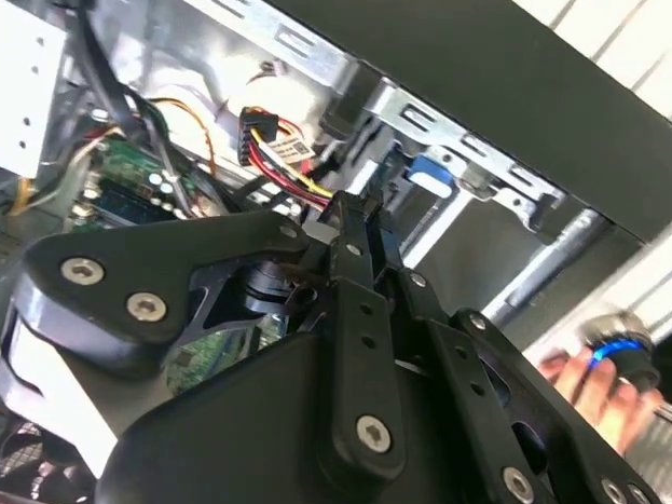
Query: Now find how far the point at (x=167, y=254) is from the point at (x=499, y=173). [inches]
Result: 4.8 inches
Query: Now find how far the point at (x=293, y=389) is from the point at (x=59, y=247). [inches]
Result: 1.8 inches
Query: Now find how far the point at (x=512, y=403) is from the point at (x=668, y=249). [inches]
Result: 14.6 inches
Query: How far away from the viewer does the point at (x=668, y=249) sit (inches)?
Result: 14.7 inches
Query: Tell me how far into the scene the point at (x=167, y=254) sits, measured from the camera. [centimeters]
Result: 8.2 centimeters
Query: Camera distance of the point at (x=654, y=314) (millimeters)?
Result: 413 millimeters
